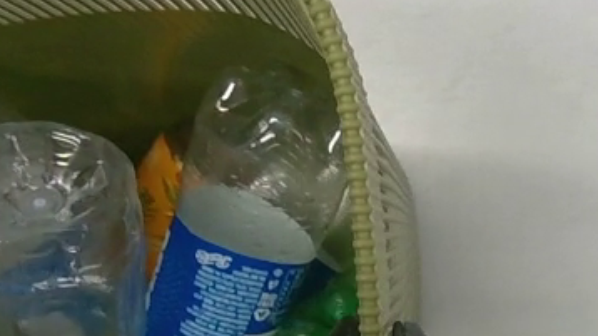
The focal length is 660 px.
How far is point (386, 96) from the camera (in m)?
0.43
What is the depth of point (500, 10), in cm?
42.6
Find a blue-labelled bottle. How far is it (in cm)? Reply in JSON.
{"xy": [264, 169], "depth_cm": 25.4}
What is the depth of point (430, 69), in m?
0.43
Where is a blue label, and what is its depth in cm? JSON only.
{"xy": [219, 301], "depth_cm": 27.0}
